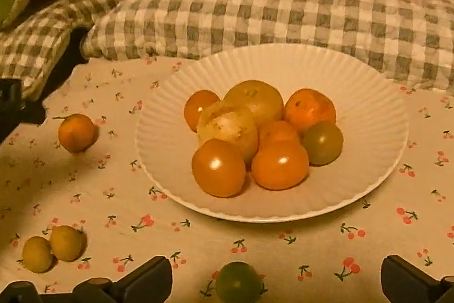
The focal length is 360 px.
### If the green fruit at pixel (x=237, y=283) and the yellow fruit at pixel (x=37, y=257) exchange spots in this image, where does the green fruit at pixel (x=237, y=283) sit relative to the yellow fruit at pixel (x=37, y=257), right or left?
left

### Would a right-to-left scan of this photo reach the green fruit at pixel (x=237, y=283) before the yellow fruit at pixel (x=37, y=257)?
yes

